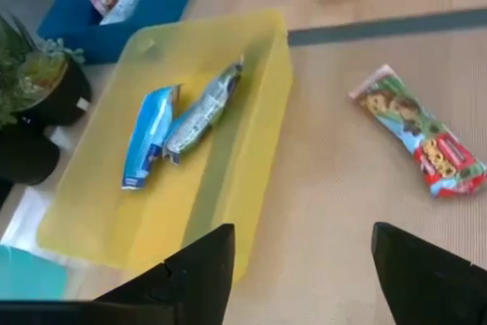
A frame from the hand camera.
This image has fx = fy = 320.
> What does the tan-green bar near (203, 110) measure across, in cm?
3.0
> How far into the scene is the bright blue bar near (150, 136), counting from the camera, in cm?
34.8
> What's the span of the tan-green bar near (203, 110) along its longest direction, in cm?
12.0
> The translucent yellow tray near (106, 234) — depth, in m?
0.326
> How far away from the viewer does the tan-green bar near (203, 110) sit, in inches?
13.3
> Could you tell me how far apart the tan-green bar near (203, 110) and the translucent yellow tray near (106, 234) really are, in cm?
16.0
